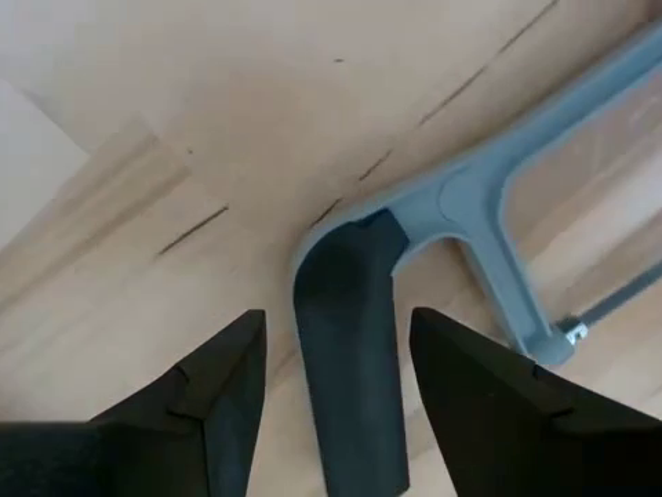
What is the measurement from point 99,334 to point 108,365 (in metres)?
0.01

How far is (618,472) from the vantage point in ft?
0.16

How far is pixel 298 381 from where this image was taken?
144 millimetres

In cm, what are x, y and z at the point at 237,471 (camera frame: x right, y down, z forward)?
(-1.7, 4.0, 7.8)

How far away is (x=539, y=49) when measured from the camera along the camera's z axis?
12.4cm

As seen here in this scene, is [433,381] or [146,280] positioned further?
[146,280]

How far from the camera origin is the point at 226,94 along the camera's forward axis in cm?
11.0

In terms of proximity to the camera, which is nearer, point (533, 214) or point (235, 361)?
point (235, 361)

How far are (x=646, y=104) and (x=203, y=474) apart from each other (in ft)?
0.50

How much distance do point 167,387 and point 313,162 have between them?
73 mm

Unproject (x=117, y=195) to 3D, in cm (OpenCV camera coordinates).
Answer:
(-5.5, -1.4, 11.2)

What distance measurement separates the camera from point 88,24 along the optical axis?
0.322ft

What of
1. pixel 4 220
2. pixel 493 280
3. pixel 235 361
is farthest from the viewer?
pixel 493 280

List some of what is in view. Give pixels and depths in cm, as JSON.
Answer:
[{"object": "dark handle", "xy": [350, 347], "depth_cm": 12.3}]

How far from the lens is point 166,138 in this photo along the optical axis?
110 mm

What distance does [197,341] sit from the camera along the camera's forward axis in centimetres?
13.1

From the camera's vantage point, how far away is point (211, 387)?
0.216 feet
